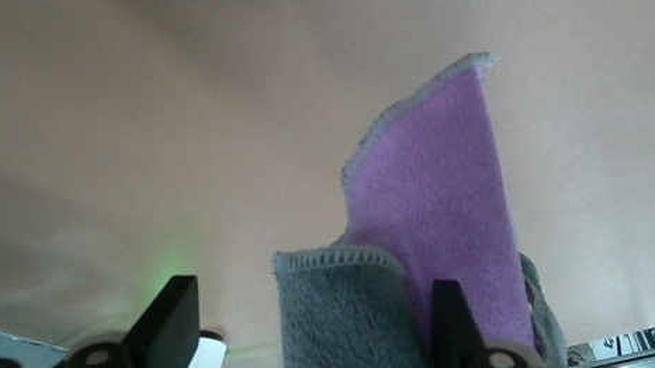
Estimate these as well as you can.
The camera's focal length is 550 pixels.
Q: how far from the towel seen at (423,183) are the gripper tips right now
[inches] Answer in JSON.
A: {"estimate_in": 2.1}
